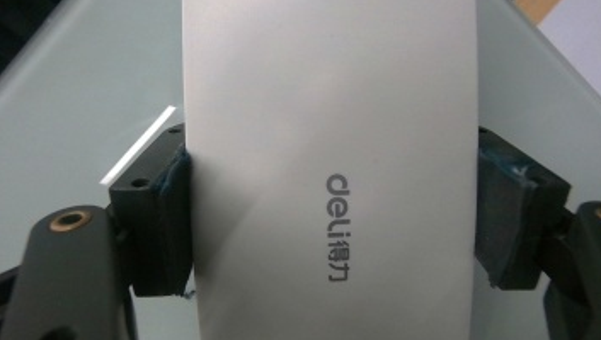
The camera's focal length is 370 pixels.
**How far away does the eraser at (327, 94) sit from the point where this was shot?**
The depth is 90 millimeters.

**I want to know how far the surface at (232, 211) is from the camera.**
That's 92 millimeters.

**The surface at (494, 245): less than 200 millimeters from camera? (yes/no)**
yes

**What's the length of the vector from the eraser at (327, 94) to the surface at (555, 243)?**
My estimate is 58 millimeters.

